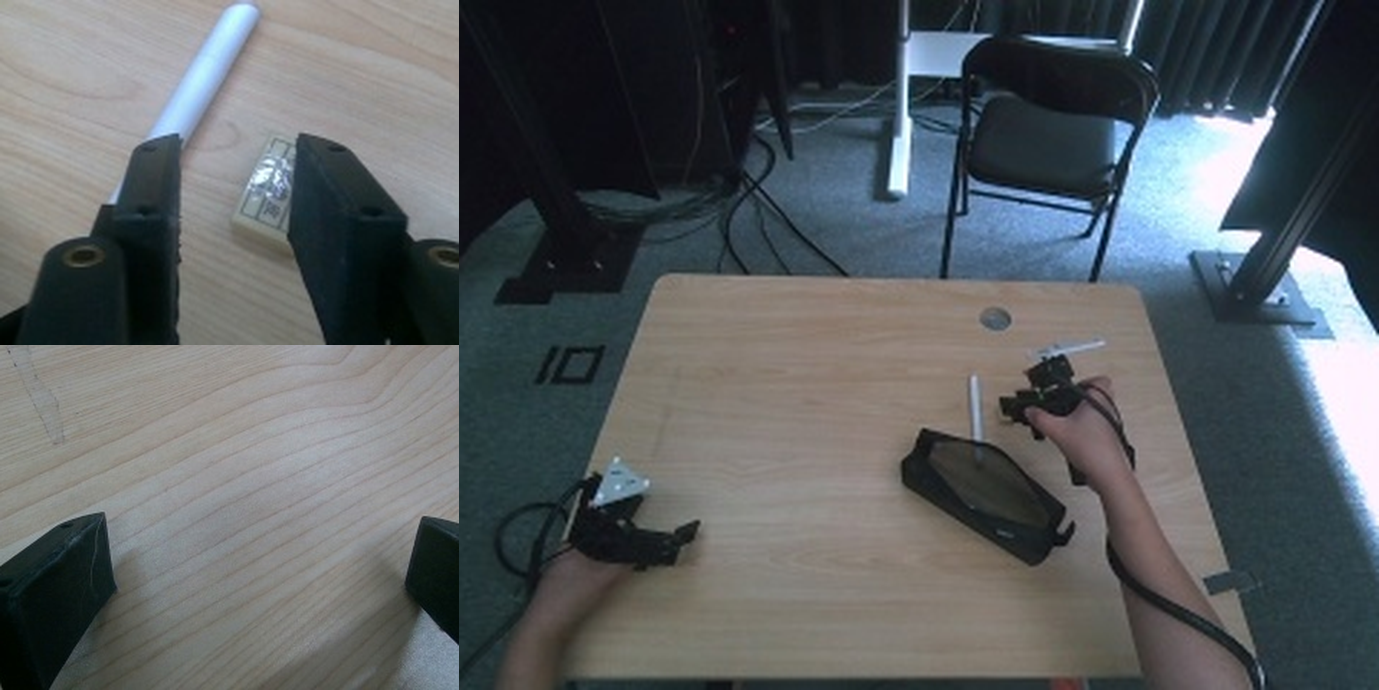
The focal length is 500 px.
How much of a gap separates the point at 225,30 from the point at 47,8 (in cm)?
8.0

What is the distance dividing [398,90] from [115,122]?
0.330 feet

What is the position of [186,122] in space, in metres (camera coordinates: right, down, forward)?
(-0.015, -0.017, 0.168)

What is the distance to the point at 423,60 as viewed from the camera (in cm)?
18.2

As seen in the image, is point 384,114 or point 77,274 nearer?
point 77,274

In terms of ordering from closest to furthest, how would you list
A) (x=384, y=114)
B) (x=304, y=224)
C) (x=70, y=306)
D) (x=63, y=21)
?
1. (x=70, y=306)
2. (x=304, y=224)
3. (x=384, y=114)
4. (x=63, y=21)

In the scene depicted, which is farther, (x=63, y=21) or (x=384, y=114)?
(x=63, y=21)

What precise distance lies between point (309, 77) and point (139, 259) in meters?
0.12

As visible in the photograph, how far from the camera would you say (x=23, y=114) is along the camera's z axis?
18.2cm

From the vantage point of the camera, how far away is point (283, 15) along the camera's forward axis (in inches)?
7.55

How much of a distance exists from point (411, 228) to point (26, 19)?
0.17 m

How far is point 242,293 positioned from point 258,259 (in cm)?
1.2

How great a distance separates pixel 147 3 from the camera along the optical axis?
0.648 feet

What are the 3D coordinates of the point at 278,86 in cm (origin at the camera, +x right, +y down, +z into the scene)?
(1.7, -3.1, 18.1)

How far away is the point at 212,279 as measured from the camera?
158mm

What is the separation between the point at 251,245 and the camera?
0.16 m

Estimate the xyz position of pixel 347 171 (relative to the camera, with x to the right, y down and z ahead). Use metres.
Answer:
(0.021, 0.000, 0.091)

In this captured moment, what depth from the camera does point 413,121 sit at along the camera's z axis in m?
0.17

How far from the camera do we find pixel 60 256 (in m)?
0.07

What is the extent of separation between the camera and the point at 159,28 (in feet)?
0.63

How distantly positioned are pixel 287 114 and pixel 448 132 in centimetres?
5.3

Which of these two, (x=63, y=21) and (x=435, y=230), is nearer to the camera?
(x=435, y=230)

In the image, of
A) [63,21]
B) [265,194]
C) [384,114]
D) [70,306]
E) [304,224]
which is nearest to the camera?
[70,306]
